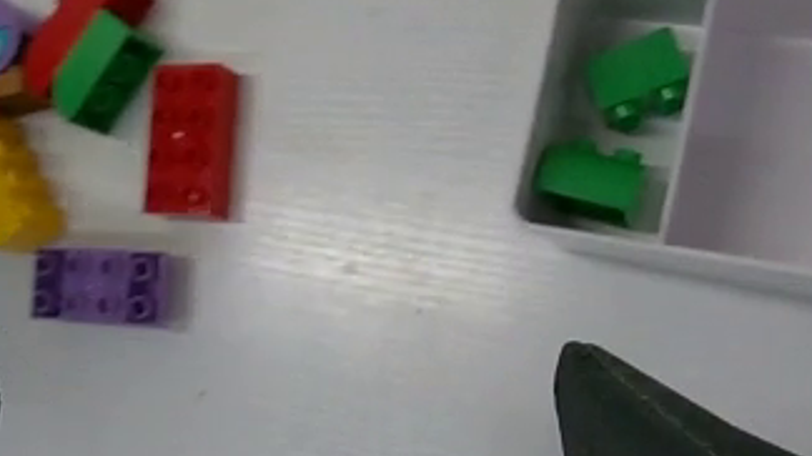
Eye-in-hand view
Question: If the robot collected items in top-down order as shown in the photo, which of the yellow brick @ (6, 189) or the purple brick @ (78, 284) would be collected later?
Answer: The purple brick.

Question: Should a centred tool travel away from or towards the right side of the frame to grab the yellow brick @ (6, 189)?
Answer: Away from.

Question: Suppose the picture is drawn on a screen starting at its top row. Which shows up first, the yellow brick @ (6, 189) or the purple brick @ (78, 284)?
Answer: The yellow brick.

